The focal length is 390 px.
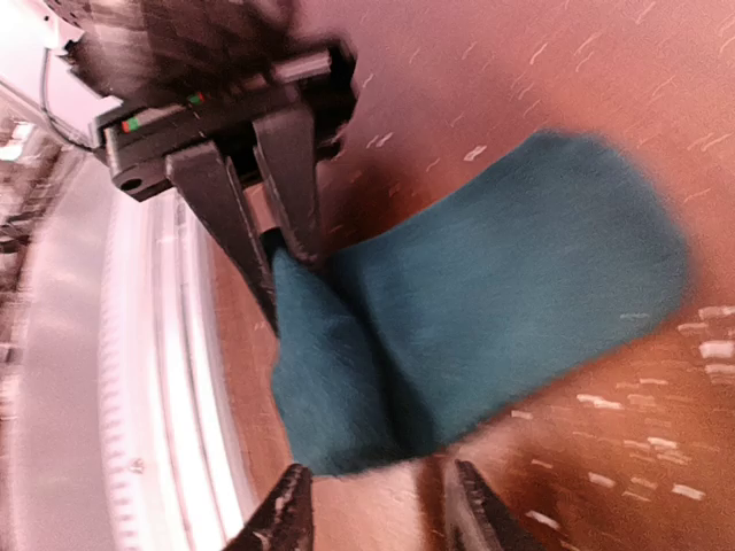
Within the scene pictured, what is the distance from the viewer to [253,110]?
0.121 metres

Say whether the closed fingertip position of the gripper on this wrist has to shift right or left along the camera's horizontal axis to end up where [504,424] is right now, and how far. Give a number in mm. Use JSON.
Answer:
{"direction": "right", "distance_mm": 41}

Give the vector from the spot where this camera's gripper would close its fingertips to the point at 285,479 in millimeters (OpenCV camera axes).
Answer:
(-22, -7, -12)

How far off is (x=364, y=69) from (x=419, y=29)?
0.151 ft

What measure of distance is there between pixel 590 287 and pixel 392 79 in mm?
162

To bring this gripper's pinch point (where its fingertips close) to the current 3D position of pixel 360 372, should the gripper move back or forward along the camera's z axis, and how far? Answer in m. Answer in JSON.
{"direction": "forward", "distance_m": 0.026}

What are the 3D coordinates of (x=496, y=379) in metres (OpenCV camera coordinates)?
(0.040, 0.035, 0.119)

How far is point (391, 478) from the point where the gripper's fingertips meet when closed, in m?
0.039

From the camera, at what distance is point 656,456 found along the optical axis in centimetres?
8.8

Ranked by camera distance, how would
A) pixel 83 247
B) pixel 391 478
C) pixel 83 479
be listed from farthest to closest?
pixel 83 247 > pixel 83 479 > pixel 391 478

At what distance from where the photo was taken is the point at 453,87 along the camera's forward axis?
183 millimetres

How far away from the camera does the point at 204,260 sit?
9.05 inches

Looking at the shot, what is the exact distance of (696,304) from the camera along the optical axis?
0.097 metres

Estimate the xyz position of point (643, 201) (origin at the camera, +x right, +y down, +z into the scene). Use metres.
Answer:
(0.098, -0.026, 0.116)

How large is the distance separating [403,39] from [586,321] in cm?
20.4

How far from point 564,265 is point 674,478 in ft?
0.261

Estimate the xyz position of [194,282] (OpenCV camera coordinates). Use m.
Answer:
(-0.111, 0.006, 0.227)

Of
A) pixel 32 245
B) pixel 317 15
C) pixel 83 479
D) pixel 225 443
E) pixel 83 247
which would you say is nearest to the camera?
pixel 225 443

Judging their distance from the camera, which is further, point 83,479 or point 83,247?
point 83,247

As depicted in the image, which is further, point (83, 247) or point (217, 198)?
point (83, 247)

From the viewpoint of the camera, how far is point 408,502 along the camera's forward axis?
0.393 feet

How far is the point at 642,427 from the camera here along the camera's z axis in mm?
93

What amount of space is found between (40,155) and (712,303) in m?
1.203

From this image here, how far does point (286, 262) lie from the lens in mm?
130

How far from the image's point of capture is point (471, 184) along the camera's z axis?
0.493ft

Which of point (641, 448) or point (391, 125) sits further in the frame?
point (391, 125)

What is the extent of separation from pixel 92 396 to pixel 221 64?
285 mm
